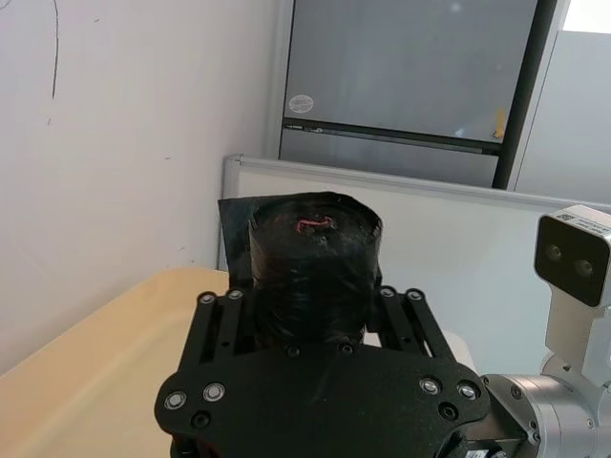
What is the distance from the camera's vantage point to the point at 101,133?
440 mm

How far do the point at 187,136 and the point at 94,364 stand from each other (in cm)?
37.9

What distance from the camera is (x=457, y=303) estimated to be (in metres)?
0.85

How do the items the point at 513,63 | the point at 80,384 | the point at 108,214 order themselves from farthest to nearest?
the point at 513,63
the point at 108,214
the point at 80,384

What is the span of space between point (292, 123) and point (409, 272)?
22.83 inches

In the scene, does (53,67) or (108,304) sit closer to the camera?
(53,67)

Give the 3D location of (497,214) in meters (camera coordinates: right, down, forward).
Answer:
(0.403, -0.019, 0.790)

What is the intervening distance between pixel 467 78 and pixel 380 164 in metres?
0.34

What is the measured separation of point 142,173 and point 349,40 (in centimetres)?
77.6

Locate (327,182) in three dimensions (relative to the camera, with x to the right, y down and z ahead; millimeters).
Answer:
(45, -87, 814)

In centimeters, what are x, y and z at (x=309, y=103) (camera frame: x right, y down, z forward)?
(0.8, -35.7, 111.9)

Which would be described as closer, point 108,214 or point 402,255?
point 108,214

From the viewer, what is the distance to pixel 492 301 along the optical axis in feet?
2.75

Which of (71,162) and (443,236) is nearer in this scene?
(71,162)

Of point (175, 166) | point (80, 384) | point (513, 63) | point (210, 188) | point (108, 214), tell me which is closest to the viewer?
point (80, 384)

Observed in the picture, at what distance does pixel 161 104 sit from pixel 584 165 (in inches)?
43.25

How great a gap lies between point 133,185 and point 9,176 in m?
0.19

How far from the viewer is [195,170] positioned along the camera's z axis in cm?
70.0

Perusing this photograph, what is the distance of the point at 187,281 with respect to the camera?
0.59 m

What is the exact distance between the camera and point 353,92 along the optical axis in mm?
1096

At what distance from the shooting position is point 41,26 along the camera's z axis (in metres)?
0.34

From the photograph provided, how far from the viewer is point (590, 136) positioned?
101.7 cm

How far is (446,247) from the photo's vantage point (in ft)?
2.69
